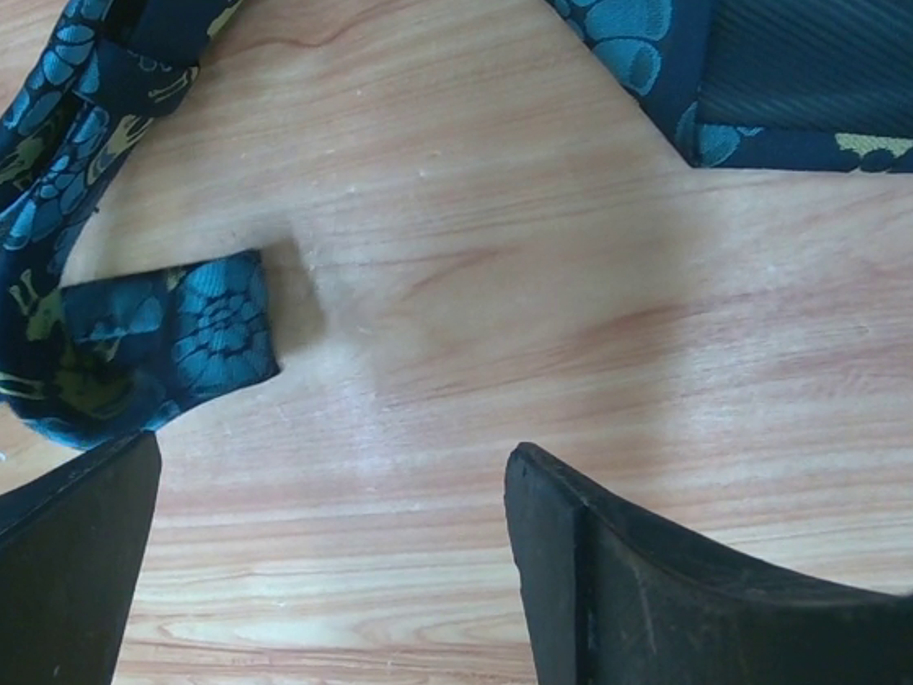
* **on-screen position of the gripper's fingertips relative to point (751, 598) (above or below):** Above
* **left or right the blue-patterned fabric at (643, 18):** Right
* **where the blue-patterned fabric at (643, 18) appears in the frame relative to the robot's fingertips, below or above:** Above
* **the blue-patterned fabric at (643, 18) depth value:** 14.4 centimetres
